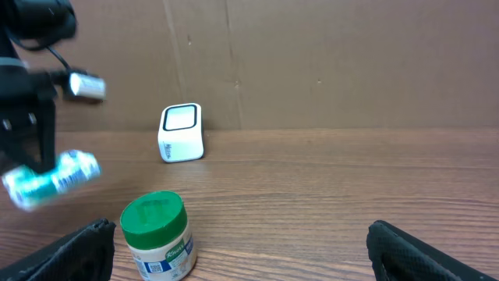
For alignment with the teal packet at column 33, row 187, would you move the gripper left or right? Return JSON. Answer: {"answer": "left"}
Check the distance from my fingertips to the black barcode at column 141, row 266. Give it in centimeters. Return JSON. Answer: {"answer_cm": 21.8}
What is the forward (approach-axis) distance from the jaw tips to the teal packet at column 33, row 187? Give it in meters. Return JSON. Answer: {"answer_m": 0.140}
